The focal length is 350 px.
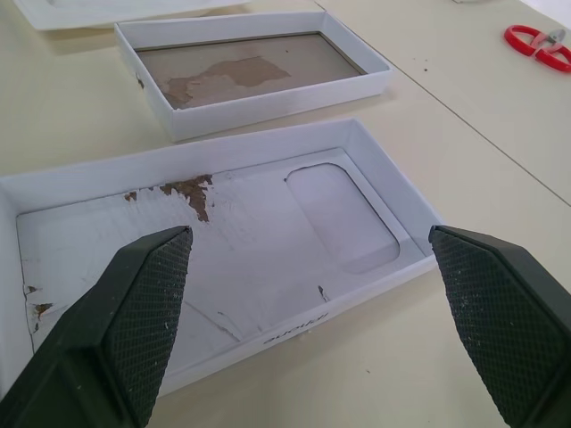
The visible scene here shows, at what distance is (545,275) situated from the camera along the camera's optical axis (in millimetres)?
67

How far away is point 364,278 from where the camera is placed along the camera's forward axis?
19.6 cm

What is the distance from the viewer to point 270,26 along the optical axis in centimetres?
32.8

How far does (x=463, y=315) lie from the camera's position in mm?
84

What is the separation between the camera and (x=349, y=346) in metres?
0.166

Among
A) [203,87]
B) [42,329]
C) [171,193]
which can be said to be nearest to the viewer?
[42,329]

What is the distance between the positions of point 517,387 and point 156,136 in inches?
8.67

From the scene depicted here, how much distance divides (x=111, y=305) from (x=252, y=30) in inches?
12.46

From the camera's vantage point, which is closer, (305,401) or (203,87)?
(305,401)

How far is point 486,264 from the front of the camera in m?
0.075

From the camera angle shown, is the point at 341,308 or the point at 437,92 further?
the point at 437,92

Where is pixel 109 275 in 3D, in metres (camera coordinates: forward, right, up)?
(0.068, -0.033, -0.012)

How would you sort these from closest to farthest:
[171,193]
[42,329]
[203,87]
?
[42,329], [171,193], [203,87]

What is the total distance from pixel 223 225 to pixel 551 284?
6.10 inches

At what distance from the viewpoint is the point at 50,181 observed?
172mm

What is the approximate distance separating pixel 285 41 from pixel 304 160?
16.1 centimetres

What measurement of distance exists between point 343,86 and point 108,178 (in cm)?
18.4

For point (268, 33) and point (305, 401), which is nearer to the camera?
point (305, 401)

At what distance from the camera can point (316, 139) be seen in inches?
9.49

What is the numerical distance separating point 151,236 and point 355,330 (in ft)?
0.394

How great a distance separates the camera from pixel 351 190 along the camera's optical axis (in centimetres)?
23.5

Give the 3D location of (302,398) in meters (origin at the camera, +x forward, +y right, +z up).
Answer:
(0.147, 0.009, -0.078)

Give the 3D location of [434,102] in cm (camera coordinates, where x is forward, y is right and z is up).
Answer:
(33.2, 14.6, 10.5)
